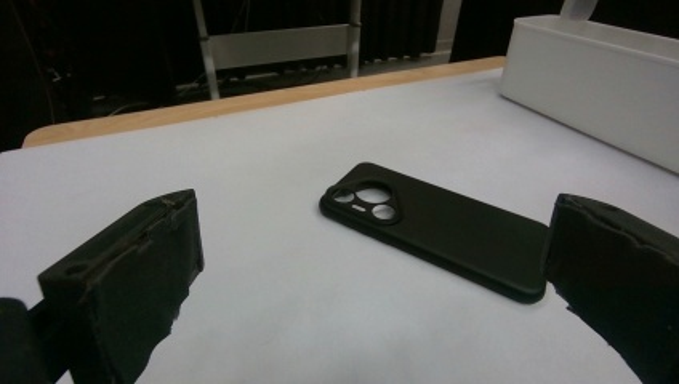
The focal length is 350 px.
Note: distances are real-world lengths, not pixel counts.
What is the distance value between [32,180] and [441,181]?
0.353 m

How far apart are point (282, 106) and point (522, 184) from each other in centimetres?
27.9

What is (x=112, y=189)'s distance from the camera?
11.31 inches

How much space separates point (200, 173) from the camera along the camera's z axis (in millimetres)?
310

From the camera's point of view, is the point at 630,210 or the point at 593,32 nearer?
the point at 630,210

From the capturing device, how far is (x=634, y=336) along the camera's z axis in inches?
2.72

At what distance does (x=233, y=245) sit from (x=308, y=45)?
5.655 ft

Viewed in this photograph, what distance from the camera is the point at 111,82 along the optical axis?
1654 mm

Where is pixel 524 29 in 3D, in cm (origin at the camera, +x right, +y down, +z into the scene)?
(22.1, -19.5, 41.2)

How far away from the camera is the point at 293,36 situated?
170.5cm

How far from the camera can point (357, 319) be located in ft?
0.663

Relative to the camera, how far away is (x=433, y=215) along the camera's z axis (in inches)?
10.24

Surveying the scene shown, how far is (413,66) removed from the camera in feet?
8.075

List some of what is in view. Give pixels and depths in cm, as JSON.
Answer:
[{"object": "black phone", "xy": [436, 229], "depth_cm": 24.8}]

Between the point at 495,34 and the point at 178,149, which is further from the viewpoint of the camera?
the point at 495,34

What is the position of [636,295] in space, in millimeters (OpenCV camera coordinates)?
(58, 20, 68)

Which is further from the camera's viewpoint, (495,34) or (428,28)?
(428,28)

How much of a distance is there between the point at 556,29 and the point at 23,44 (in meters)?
1.346
